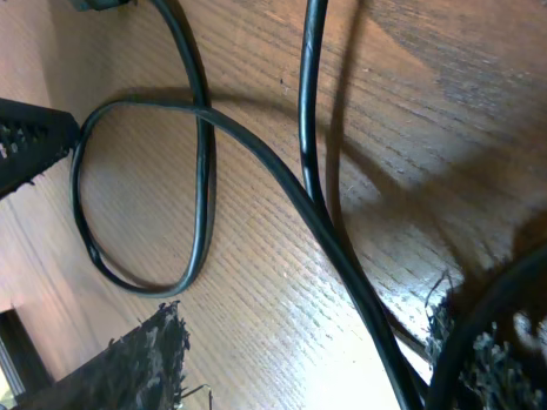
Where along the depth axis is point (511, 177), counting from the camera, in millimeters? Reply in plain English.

The range from the camera to point (511, 177) is 76 millimeters.

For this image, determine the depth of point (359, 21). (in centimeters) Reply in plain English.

Point (359, 21) has a depth from the camera of 9 centimeters.

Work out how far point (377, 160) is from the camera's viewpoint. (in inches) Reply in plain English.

The range from the camera to point (377, 160) is 4 inches.

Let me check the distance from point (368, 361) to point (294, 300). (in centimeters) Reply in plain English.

The 3D distance between point (368, 361) and point (294, 300) comes to 3 centimeters.

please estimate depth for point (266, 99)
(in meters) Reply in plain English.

In this image, the depth of point (266, 99) is roughly 0.12 meters.

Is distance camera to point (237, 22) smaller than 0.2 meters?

Yes

